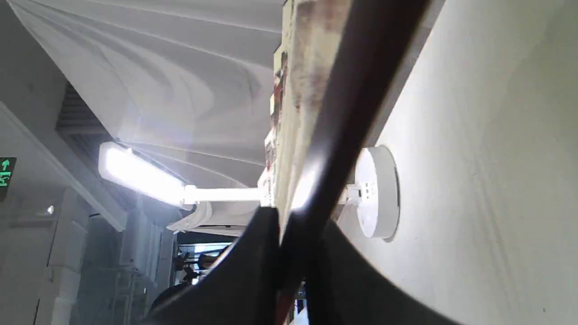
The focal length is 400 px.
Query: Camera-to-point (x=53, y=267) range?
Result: 377.5 cm.
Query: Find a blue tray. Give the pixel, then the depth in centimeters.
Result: I can't spot any blue tray.
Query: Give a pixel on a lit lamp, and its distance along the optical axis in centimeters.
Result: (x=379, y=194), 56.5 cm
